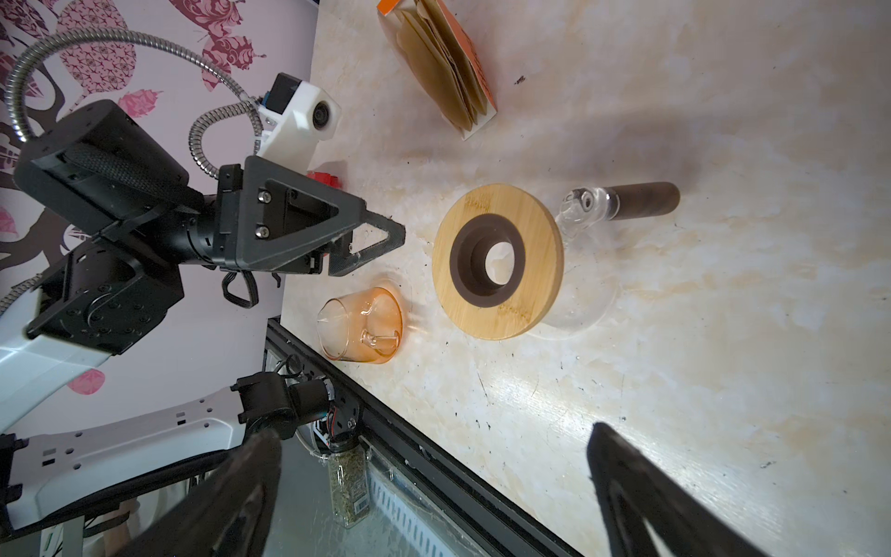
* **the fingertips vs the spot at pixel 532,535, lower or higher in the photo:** Higher
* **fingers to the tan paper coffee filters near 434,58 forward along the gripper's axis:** 12.9 inches
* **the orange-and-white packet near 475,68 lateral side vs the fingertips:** Right
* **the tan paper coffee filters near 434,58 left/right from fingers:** Right: 0.2 inches
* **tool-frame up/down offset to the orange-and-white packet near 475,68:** Up: 4.5 inches
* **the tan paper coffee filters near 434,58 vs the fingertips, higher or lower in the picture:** Higher
